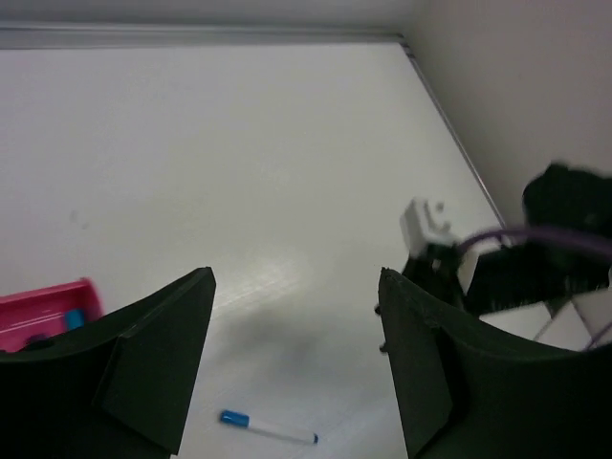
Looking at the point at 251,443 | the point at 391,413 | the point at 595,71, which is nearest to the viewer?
the point at 251,443

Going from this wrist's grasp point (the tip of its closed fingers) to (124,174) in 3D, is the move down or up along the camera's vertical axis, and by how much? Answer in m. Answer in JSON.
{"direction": "up", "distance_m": 0.085}

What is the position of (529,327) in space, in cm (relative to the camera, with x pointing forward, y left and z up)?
(73.3, -43.4, -19.3)

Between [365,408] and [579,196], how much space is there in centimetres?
37.3

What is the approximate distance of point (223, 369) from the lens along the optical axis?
426 millimetres

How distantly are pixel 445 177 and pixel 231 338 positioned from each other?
54.8cm

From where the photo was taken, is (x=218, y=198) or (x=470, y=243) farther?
(x=218, y=198)

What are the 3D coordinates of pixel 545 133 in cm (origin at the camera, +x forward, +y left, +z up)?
(78.5, -49.9, 20.4)

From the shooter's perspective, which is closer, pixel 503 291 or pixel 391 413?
pixel 503 291

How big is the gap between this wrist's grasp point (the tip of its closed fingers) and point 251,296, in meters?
0.337

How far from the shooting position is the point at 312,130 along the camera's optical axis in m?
0.628

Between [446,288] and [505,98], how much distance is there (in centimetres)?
69.3

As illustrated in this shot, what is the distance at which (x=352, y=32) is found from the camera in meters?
0.802

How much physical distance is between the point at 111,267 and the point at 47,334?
14.3 cm

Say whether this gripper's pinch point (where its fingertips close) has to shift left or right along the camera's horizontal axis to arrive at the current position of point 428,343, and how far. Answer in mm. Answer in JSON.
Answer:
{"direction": "right", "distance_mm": 35}

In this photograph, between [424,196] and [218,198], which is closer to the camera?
[218,198]

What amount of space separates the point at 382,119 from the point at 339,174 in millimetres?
190

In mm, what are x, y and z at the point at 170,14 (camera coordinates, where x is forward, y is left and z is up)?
(567, 212, 328)

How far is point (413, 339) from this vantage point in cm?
10.2

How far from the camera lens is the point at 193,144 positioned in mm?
508

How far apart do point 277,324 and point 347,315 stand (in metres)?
0.110

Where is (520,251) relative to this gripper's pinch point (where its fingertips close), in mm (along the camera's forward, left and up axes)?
(165, -185, 0)

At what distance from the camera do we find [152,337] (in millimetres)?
95

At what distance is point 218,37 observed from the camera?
1.989 ft

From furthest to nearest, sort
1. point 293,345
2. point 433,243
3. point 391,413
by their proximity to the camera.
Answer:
point 391,413 > point 293,345 > point 433,243

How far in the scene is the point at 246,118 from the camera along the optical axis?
56.9cm

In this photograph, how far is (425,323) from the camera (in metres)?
0.091
